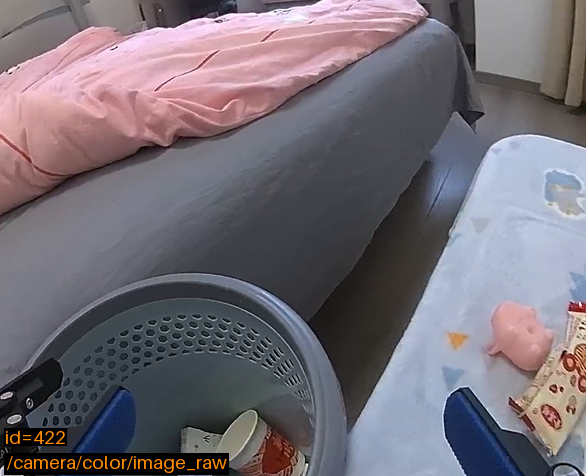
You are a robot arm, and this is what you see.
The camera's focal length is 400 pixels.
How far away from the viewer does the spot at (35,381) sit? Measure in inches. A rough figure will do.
approx. 6 in
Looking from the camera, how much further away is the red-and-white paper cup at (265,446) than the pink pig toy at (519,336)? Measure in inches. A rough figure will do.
approx. 6 in
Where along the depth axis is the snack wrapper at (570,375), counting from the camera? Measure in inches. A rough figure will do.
approx. 7 in
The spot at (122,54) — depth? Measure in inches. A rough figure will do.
approx. 42 in
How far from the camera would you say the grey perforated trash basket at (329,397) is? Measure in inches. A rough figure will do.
approx. 8 in
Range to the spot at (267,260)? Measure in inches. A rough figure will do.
approx. 19 in
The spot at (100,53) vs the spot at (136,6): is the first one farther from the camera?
no
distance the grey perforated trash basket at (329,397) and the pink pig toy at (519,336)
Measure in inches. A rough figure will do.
approx. 5 in
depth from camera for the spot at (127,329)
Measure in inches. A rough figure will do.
approx. 13 in
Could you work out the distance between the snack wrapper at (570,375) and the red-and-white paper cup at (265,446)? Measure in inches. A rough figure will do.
approx. 12 in
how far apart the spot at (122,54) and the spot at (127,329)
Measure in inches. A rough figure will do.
approx. 42 in
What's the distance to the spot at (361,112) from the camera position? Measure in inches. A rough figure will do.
approx. 23 in
